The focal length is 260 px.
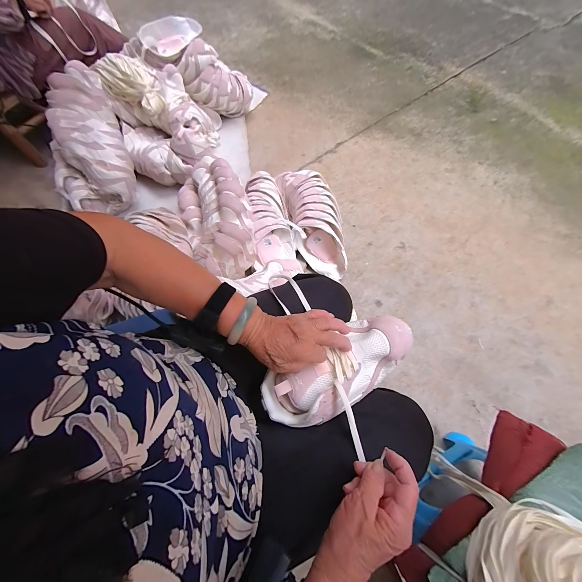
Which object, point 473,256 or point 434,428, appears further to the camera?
point 473,256

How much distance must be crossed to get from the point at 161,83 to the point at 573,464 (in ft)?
4.709

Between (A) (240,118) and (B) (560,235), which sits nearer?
(B) (560,235)

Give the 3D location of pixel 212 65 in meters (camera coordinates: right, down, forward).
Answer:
(-0.305, -0.875, 1.016)

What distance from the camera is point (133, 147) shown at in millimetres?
988

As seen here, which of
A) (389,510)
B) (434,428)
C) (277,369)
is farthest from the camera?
(434,428)

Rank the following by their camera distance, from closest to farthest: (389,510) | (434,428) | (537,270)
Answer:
(389,510)
(434,428)
(537,270)

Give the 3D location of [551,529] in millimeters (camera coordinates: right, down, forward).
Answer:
(342, 313, 344)

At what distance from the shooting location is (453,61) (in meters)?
1.411

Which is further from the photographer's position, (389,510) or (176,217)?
(176,217)

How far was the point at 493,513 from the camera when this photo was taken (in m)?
0.375

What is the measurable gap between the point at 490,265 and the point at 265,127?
1058 mm

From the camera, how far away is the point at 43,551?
0.451 feet

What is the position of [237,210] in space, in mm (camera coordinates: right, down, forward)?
(-135, -204, 664)

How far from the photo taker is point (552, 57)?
141.2 centimetres

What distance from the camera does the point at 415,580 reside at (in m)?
0.383

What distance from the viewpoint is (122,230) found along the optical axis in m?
0.273

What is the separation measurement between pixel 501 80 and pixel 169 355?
1.971 meters

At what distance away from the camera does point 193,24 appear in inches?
39.00

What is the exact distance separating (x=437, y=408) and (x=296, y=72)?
5.138 feet

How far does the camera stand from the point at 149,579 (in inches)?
6.65

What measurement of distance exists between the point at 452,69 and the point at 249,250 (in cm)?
156.8

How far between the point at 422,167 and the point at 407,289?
568 mm
